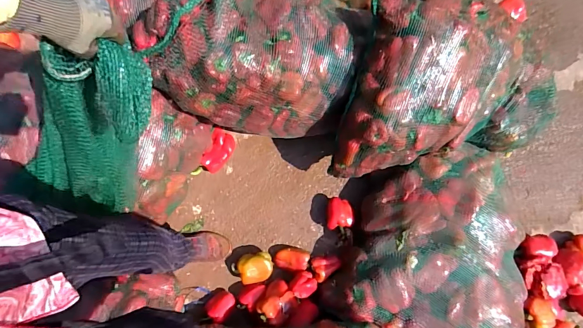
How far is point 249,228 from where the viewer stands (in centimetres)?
117.8

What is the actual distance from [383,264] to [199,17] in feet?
2.560

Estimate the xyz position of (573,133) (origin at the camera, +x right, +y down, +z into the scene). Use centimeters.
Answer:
(93.9, -10.2, 122.7)

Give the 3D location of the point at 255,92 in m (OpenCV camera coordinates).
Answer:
(-0.088, -0.177, 0.906)

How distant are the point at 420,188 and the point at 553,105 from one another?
47.4cm

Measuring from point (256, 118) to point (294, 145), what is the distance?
0.281 m

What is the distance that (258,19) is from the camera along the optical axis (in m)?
0.926

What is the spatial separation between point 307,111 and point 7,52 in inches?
30.47

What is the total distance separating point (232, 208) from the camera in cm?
120.1

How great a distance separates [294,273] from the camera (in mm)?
1114

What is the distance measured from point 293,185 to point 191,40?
0.560 metres

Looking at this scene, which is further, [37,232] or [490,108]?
[490,108]

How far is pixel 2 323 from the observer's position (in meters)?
0.408

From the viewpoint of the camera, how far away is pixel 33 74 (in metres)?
0.907

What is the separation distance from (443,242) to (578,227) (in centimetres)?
53.8

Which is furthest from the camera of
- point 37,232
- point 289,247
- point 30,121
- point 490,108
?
point 289,247

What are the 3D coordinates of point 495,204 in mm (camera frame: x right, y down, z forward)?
(561, 110, 1009)

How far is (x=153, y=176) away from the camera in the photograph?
3.231 ft

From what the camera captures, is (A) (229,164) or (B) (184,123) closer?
(B) (184,123)

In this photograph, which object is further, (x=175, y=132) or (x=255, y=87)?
(x=175, y=132)

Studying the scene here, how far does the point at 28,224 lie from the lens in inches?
18.91

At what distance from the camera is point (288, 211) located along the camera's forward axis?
1.194 metres

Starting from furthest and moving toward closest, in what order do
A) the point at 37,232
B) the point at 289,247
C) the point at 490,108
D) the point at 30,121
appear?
1. the point at 289,247
2. the point at 490,108
3. the point at 30,121
4. the point at 37,232
